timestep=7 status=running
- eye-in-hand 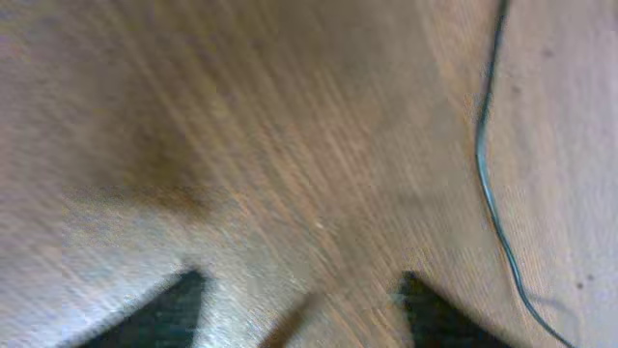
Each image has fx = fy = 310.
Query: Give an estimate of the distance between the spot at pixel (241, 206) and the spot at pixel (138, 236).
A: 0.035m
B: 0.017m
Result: A: 0.035m
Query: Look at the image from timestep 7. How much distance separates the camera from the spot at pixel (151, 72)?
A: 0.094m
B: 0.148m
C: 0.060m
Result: A: 0.094m
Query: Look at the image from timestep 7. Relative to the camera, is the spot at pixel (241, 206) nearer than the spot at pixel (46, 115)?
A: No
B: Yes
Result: A: No
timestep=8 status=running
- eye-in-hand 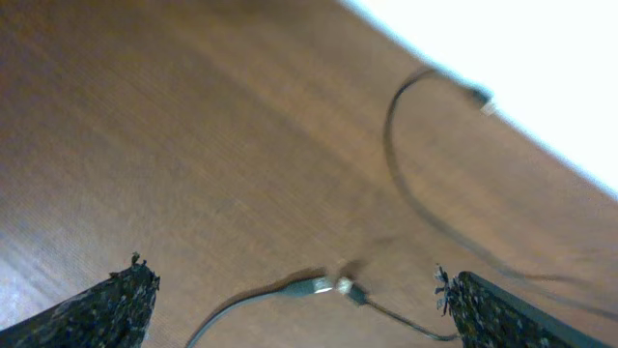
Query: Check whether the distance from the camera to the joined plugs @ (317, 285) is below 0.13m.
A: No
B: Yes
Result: A: No
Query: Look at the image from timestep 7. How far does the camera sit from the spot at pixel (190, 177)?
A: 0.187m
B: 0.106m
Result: B: 0.106m
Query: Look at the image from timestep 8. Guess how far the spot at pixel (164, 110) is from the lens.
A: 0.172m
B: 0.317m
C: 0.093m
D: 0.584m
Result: B: 0.317m
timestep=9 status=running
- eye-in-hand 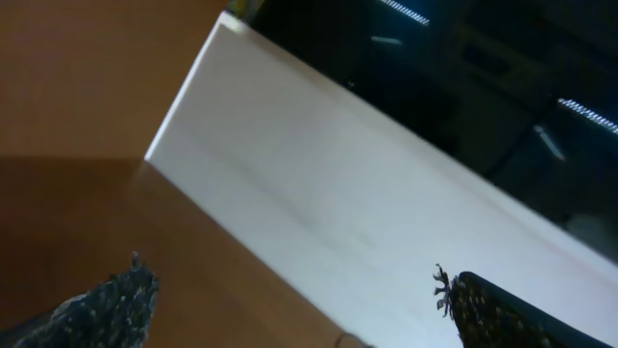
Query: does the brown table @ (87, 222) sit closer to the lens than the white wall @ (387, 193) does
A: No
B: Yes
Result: B: Yes
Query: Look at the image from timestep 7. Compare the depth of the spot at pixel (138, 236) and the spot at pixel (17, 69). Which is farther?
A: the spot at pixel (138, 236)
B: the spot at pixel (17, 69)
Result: A: the spot at pixel (138, 236)
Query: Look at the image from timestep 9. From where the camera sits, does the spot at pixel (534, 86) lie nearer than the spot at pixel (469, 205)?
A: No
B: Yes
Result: A: No
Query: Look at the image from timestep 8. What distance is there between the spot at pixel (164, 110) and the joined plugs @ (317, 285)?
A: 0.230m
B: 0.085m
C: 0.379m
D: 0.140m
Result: A: 0.230m
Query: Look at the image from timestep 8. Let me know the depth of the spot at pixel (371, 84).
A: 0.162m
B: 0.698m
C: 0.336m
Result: C: 0.336m
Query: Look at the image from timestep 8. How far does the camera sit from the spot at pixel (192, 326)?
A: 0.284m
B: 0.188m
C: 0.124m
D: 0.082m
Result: A: 0.284m
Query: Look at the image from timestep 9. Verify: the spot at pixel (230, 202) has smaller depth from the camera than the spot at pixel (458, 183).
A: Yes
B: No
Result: B: No
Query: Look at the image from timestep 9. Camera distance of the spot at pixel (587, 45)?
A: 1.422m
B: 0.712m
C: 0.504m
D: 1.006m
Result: D: 1.006m
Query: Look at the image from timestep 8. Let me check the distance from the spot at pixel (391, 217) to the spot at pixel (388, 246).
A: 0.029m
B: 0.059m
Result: A: 0.029m
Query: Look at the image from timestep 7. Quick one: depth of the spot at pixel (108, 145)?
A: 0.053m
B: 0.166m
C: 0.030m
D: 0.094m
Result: D: 0.094m
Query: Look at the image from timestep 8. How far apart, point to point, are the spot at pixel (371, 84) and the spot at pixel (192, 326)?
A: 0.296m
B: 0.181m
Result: A: 0.296m
